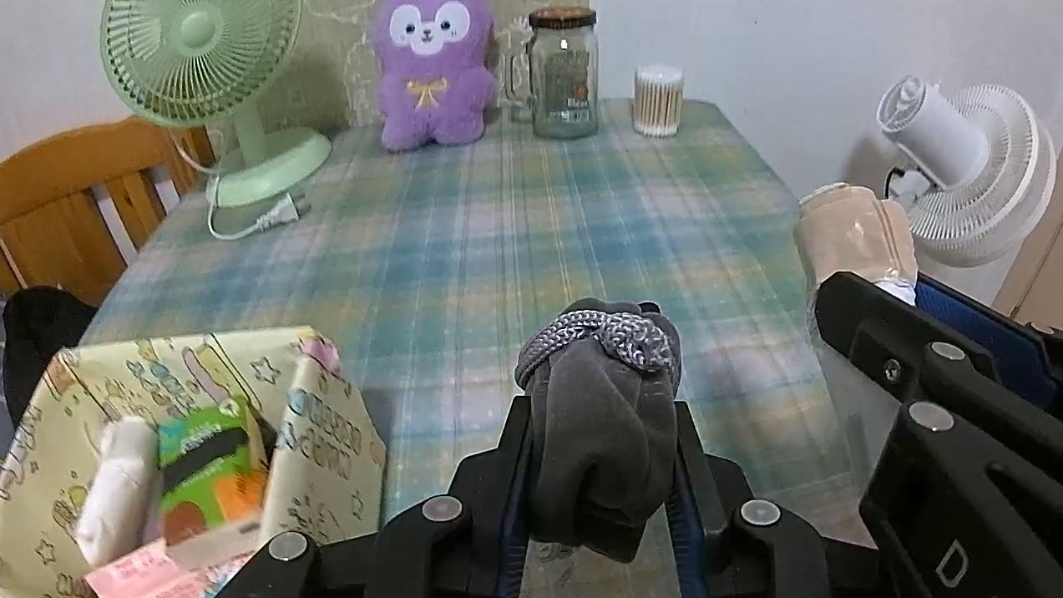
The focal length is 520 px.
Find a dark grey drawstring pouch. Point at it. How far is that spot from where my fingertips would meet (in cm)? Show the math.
Where the fingertips would meet: pixel (593, 415), depth ≈ 13.1 cm
Dark grey drawstring pouch: pixel (600, 373), depth ≈ 9.9 cm
Ahead = object depth − fingertip depth = 9.9 − 13.1 = -3.2 cm
Right of the fingertips ≈ 0.1 cm
Down from the fingertips ≈ -1.7 cm
Total distance = √(ahead² + right² + down²) = √((-3.2)² + 0.1² + (-1.7)²) = 3.6 cm
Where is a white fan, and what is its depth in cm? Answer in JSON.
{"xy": [976, 192], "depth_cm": 54.4}
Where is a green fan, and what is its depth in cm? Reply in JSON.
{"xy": [202, 11], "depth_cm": 30.7}
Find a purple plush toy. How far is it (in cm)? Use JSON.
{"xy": [433, 33], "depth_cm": 48.8}
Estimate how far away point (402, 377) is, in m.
0.299
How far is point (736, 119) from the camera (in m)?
0.699
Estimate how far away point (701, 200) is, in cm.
45.7
